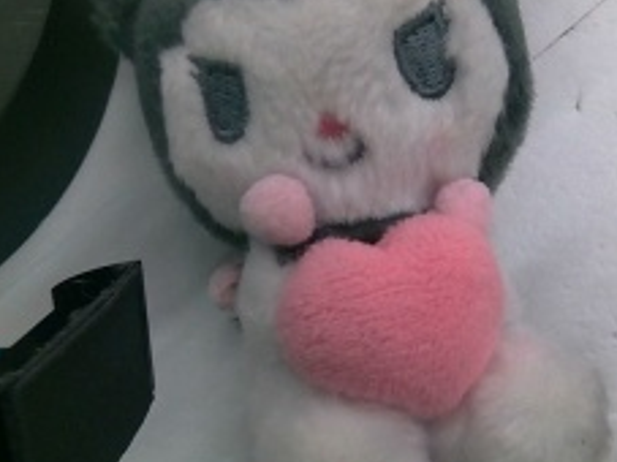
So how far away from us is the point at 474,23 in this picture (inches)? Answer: 3.1 in
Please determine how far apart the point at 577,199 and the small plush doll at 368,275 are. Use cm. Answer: 7.5 cm
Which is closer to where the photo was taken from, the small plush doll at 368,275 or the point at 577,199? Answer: The small plush doll at 368,275
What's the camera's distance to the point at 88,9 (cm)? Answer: 12.2 cm
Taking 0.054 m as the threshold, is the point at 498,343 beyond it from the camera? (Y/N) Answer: Y
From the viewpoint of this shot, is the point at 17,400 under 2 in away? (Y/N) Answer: N
